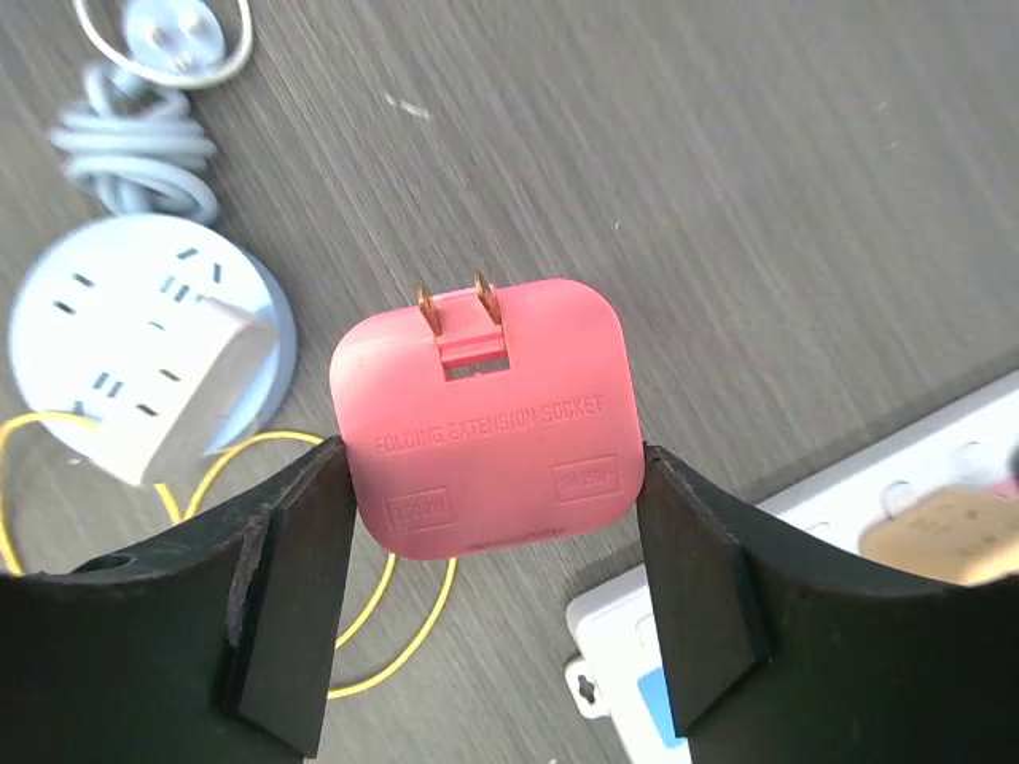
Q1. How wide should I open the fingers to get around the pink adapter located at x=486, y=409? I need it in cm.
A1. 6.4 centimeters or so.

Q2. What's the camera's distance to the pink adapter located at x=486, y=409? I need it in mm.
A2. The pink adapter located at x=486, y=409 sits about 136 millimeters away.

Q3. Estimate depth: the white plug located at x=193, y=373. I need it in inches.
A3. Its depth is about 7.4 inches.

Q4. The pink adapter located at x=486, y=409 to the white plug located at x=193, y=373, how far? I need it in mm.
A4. They're about 106 millimeters apart.

